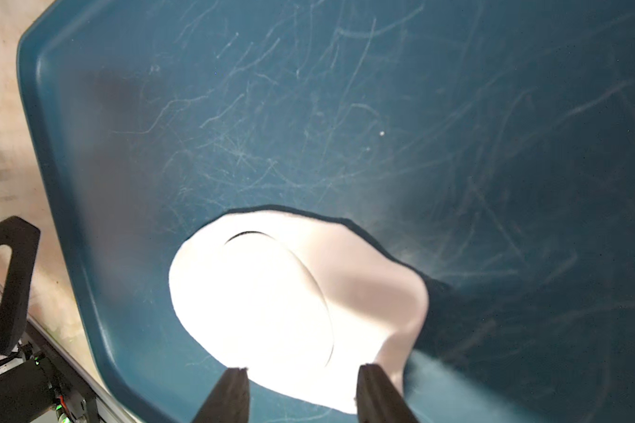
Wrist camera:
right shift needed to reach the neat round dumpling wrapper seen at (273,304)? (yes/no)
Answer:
No.
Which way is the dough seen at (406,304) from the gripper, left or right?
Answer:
Right.
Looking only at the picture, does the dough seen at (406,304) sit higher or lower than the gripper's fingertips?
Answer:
Higher.
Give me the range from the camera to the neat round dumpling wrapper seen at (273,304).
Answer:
Roughly 0.139 m.
